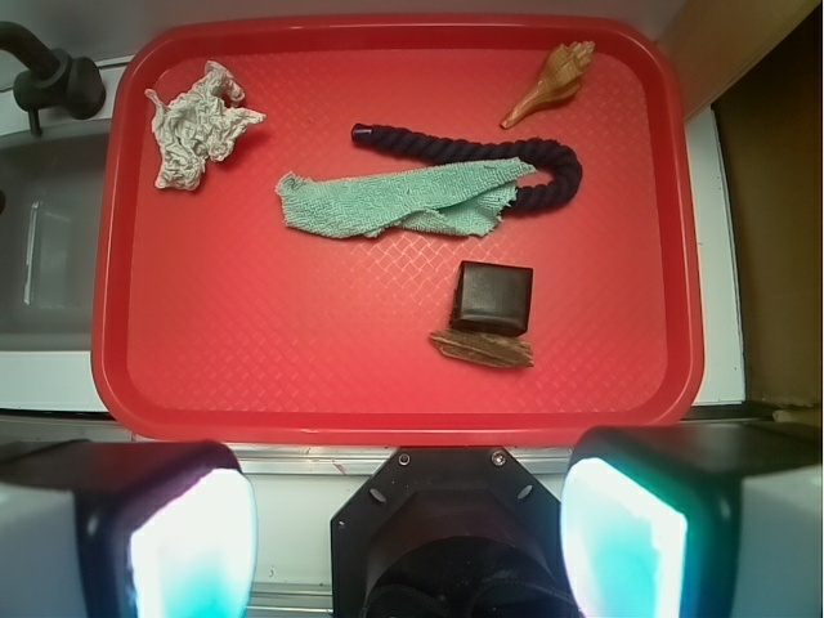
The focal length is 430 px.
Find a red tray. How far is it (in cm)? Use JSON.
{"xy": [385, 375], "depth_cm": 30.0}
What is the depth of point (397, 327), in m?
0.303
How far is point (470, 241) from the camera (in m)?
0.307
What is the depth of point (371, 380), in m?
0.300
